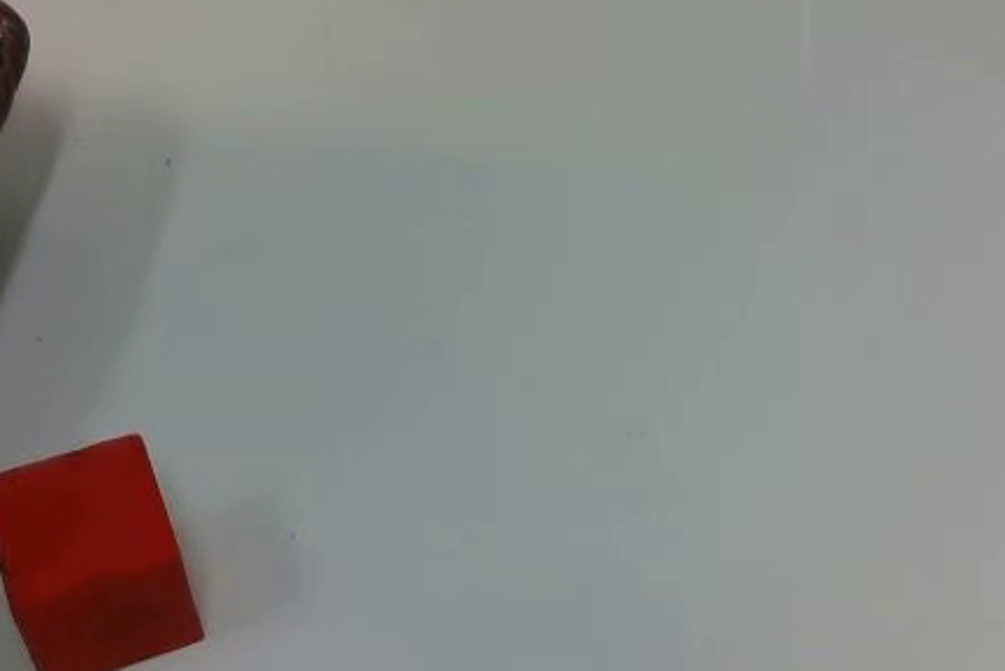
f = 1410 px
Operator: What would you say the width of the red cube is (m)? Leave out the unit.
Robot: 0.048
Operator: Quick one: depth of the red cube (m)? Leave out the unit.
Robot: 0.399
